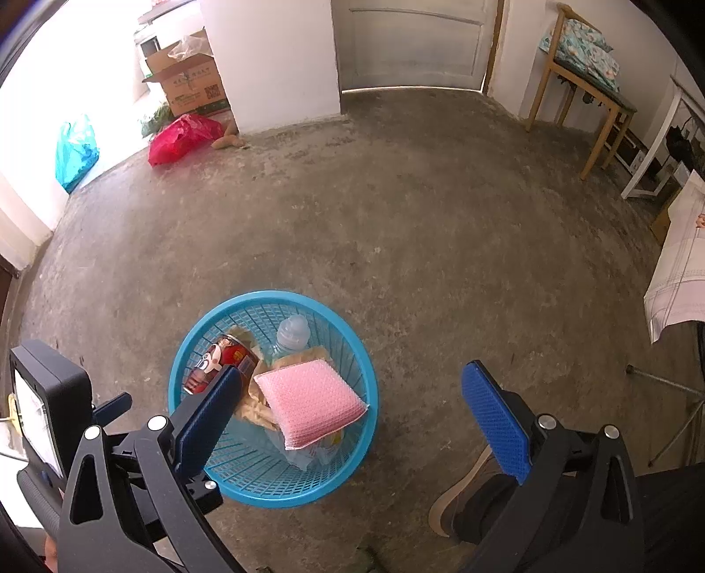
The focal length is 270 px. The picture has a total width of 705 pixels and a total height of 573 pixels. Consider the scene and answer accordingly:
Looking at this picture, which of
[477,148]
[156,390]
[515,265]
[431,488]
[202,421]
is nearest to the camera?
[202,421]

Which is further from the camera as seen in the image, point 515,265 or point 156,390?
point 515,265

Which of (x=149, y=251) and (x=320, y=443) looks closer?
(x=320, y=443)

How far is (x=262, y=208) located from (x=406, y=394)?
56.3 cm

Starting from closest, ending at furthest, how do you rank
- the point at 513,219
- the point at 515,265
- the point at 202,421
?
the point at 202,421 < the point at 515,265 < the point at 513,219

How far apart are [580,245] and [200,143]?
4.478 feet

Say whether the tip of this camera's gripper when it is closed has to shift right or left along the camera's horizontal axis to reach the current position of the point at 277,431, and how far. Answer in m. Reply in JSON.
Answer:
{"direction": "left", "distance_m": 0.077}

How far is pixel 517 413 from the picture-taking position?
0.071 m

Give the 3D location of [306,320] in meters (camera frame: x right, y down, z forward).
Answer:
(-0.052, 0.035, 0.321)

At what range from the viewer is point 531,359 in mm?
462

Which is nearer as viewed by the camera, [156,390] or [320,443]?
[320,443]

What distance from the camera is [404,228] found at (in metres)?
0.616

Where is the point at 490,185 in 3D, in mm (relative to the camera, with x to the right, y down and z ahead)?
(415, -312, 686)

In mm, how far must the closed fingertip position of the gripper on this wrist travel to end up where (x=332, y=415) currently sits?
131

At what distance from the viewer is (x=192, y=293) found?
0.565 meters

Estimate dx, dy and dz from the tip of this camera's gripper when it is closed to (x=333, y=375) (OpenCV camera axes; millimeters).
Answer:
(-18, 52, 146)

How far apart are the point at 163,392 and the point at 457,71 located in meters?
1.669

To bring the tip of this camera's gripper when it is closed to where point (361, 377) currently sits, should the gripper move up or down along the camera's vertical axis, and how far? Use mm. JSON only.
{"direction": "down", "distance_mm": 55}

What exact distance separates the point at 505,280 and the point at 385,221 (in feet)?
1.027

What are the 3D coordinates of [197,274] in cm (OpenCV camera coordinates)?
(-37.1, -4.0, 58.8)

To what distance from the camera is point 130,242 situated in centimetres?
66.2

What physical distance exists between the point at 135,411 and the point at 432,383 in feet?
2.159

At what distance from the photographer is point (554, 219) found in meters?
0.628

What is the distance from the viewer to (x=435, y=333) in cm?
50.2

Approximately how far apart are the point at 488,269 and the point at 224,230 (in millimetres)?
657

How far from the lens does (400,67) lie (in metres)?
0.910

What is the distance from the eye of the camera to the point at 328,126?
844mm
